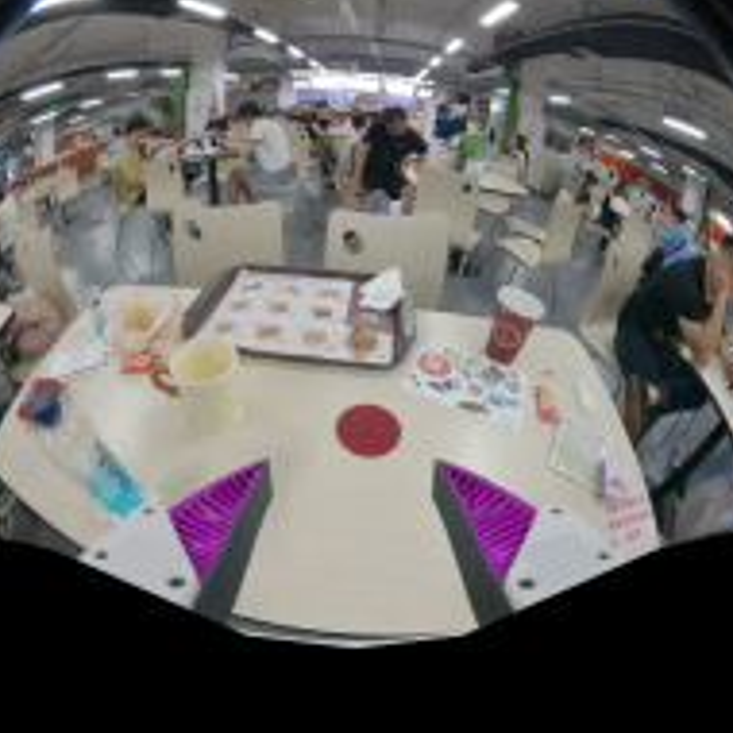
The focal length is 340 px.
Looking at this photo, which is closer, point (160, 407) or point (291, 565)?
point (291, 565)

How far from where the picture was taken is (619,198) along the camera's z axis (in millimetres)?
2873

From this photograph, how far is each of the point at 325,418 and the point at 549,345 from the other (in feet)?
1.679

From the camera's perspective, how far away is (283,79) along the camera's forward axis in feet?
16.820

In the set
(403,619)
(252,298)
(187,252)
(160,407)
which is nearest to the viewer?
(403,619)

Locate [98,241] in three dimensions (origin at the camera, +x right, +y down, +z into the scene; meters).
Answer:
(-3.062, -1.363, 2.702)

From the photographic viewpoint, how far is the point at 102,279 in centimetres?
215.6

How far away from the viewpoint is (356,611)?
0.937 feet

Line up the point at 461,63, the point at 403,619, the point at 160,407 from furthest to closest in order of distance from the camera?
the point at 461,63 → the point at 160,407 → the point at 403,619

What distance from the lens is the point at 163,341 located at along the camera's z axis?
54.0cm

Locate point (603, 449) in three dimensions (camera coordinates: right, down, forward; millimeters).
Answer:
(408, 151, 459)

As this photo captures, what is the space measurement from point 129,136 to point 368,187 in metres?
2.178

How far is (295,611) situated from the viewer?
0.277m

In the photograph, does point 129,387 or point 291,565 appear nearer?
point 291,565

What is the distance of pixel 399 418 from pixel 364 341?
0.561ft

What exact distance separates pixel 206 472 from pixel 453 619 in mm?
348

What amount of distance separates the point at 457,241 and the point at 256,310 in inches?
60.54

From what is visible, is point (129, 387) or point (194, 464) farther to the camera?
point (129, 387)

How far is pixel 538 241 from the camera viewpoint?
2168mm

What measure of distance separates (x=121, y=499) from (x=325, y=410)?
30.8 centimetres

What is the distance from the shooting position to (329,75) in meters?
5.188

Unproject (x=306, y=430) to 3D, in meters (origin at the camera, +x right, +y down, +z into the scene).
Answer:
(-0.082, 0.089, 0.457)

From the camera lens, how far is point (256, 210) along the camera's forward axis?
0.814 m
